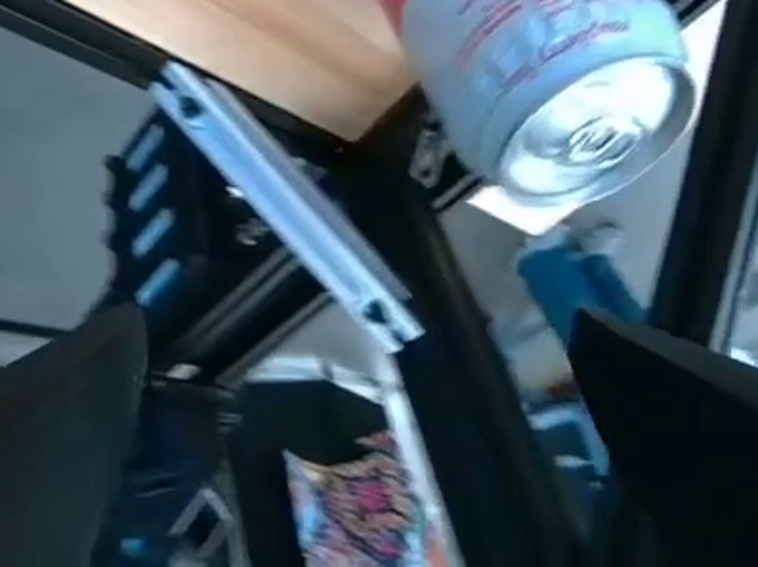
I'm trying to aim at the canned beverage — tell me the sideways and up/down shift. right by 4.5 cm, up by 4.7 cm
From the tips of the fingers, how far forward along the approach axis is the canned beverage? about 6.5 cm
